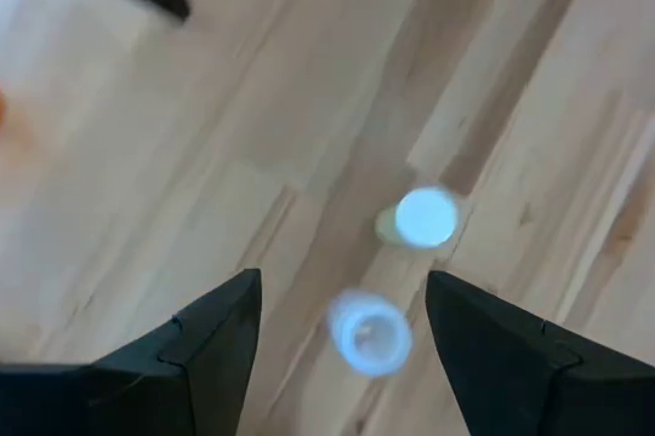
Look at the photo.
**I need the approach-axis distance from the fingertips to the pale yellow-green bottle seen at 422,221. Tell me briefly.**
About 7.9 centimetres along the axis.

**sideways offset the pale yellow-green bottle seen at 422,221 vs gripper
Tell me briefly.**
Looks like 4.0 centimetres right.

